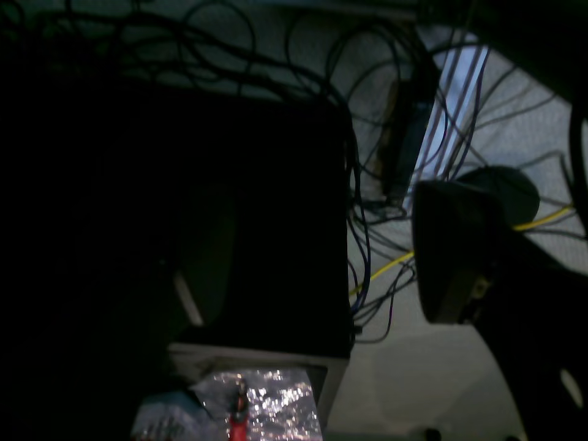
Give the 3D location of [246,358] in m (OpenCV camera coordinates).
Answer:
(-0.031, 0.094, 0.230)

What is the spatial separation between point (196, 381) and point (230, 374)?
31mm

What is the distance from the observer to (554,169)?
0.55 meters

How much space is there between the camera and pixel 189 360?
237 mm

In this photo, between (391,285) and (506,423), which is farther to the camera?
(506,423)

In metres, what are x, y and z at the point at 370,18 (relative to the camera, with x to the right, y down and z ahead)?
(0.106, -0.277, 0.448)

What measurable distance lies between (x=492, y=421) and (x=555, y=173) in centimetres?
99.9

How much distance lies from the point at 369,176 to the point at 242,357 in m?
0.42

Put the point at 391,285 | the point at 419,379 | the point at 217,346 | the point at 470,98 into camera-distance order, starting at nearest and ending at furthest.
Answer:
the point at 217,346
the point at 470,98
the point at 391,285
the point at 419,379

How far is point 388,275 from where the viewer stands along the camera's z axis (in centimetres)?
69.8

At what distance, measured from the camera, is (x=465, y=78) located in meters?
0.48

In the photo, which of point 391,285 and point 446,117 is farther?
point 391,285

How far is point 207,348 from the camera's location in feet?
0.74

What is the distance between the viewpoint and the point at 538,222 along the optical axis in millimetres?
608

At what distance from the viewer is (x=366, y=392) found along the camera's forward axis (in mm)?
1075

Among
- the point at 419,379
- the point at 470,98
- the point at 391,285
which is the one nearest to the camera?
the point at 470,98

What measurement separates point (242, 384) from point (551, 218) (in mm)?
657

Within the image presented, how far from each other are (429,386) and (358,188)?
2.633ft

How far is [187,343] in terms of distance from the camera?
225 millimetres

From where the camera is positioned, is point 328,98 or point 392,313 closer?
point 328,98

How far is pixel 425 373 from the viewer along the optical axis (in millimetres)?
982

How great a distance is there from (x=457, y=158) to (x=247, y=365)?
493 millimetres

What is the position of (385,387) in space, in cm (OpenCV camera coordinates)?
(29.8, 54.2, 104.6)
